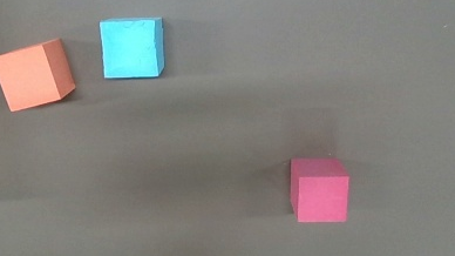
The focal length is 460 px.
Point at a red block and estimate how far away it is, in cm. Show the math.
Position in the image: (319, 181)
Opposite edges: (320, 159), (320, 221)
Span in pixels = 221 - 159 = 62 px
Actual span ≈ 7.6 cm
Depth = focal length * actual span / span in pixels = 460 * 7.6 / 62 = 56.4 cm
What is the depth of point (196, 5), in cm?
52.8
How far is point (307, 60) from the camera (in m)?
0.546
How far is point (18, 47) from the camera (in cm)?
54.3
